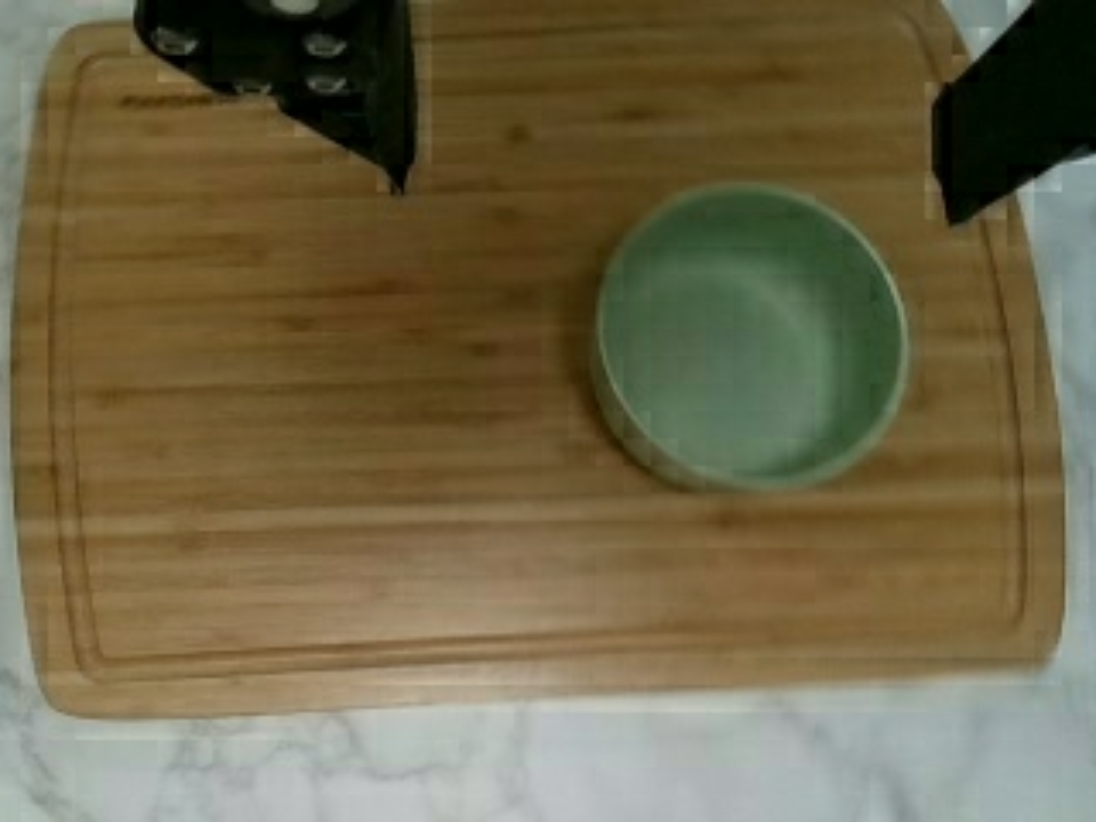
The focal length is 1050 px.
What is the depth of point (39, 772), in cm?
40.7
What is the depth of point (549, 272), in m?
0.443
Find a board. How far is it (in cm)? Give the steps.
Pixel: (525, 361)
Edge pixels: (15, 374), (1042, 320)
Apparent size = √((1042 - 15)² + (374 - 320)²) = 1028 px
True size ≈ 42.7 cm
Distance from the camera = focal length × true size / apparent size = 1050 × 42.7 / 1028 = 43.6 cm
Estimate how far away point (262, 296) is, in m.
0.434
